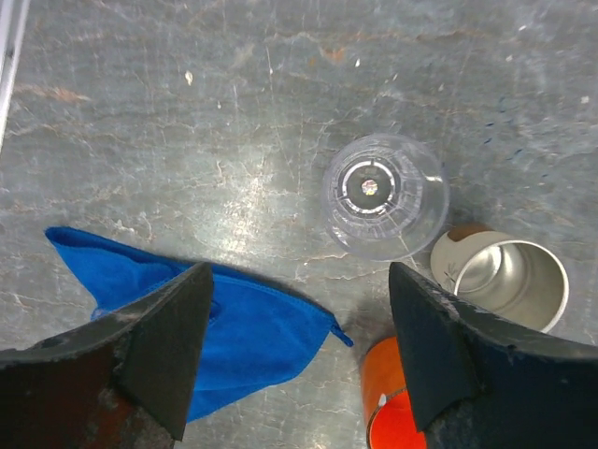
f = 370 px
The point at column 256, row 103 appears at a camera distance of 12.3 inches.
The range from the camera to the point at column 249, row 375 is 13.8 inches.
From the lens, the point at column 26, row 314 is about 14.4 inches away.
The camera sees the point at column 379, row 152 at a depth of 12.4 inches.
